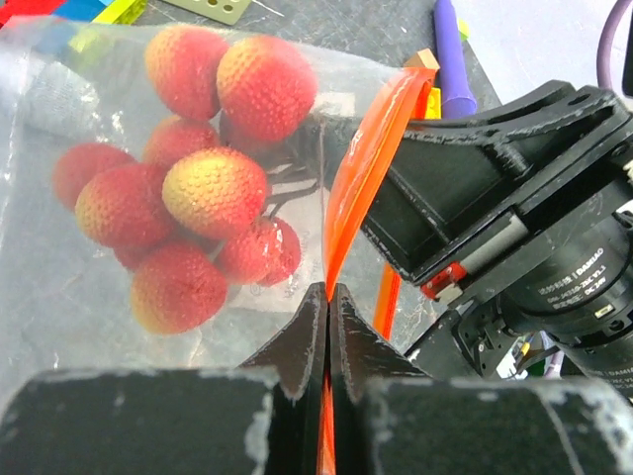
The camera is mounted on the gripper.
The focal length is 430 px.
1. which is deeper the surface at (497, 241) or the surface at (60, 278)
The surface at (60, 278) is further.
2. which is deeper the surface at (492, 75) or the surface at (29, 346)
The surface at (492, 75) is further.
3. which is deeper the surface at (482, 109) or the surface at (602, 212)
The surface at (482, 109) is further.
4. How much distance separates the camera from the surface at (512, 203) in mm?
Estimated at 156 mm.
